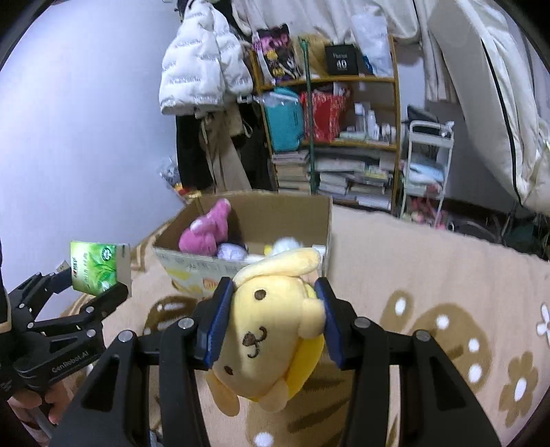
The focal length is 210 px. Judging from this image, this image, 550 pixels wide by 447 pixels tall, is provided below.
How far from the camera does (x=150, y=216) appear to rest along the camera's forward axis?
1194 millimetres

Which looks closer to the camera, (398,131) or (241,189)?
(398,131)

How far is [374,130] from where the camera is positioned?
889 mm

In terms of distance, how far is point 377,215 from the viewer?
44.3cm

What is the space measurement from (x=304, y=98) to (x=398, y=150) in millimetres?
505

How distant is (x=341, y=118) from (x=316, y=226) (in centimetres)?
84.2

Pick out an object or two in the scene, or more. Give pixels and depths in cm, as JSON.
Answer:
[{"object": "open cardboard box", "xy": [275, 213], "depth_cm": 35.3}, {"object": "yellow plush dog", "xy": [265, 330], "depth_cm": 8.8}, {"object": "pink plush", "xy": [206, 230], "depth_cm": 29.4}]

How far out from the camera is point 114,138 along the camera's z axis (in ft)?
2.845

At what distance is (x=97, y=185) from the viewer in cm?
85.7

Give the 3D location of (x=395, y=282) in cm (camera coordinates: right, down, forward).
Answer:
(19.4, 8.6, 29.0)

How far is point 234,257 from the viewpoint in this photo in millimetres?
315

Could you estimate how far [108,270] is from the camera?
0.455 ft

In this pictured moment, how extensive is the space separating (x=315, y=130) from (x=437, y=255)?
0.835 m

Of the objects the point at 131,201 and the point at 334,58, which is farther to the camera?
the point at 131,201

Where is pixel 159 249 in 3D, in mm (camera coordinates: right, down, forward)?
(-158, 28, 263)

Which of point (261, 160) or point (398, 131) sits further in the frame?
point (261, 160)

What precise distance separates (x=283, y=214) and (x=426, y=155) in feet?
3.079

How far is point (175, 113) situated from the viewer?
78.3 centimetres
